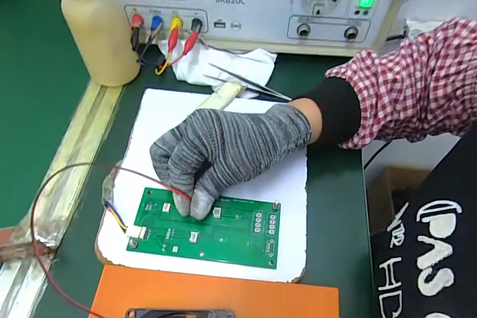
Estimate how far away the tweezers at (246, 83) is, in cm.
37.7
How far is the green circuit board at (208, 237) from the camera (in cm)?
28.6
